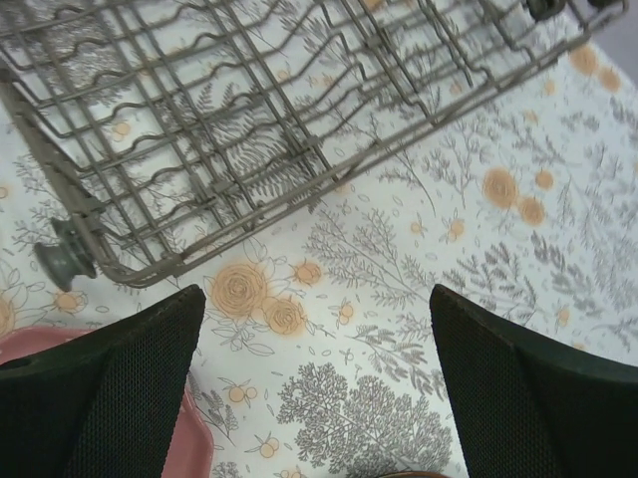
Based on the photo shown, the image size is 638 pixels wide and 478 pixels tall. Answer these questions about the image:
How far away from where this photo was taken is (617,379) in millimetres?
61

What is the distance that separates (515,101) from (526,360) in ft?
1.301

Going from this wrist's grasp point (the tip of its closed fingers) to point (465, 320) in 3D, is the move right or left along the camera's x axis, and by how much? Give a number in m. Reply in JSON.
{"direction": "right", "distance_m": 0.043}

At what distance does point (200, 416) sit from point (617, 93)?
1.761 ft

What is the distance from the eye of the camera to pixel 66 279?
19.5cm

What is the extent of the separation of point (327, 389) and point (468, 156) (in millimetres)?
250

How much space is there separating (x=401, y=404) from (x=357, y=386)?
0.136 ft

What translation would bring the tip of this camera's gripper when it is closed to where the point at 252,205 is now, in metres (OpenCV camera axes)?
(-0.050, -0.048, 0.155)

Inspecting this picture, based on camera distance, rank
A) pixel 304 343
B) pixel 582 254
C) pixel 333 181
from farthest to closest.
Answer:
pixel 582 254
pixel 333 181
pixel 304 343

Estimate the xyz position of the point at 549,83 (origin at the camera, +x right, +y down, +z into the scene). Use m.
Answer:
(0.247, -0.172, 0.415)

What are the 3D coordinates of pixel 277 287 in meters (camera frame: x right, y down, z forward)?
(-0.033, 0.035, 0.311)

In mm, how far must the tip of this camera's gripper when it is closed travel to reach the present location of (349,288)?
179

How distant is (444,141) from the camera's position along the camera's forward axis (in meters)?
0.370

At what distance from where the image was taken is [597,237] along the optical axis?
40.0 centimetres

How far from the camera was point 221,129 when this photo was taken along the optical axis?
0.317 meters

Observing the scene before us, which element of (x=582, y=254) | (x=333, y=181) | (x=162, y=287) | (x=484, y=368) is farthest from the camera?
(x=582, y=254)

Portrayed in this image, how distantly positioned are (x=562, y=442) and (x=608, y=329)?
0.404 meters

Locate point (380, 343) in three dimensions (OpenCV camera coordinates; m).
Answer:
(0.051, 0.083, 0.325)

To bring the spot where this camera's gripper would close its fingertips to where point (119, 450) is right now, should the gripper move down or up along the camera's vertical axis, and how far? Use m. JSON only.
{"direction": "down", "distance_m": 0.027}

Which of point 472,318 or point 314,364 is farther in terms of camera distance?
point 314,364

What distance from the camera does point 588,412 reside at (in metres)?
0.061

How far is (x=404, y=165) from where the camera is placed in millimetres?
355

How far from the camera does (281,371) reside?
0.302 metres

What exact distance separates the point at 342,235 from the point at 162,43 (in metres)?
0.215

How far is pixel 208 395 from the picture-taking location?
0.938 ft

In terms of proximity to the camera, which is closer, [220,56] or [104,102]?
[104,102]

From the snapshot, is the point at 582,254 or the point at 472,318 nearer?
the point at 472,318
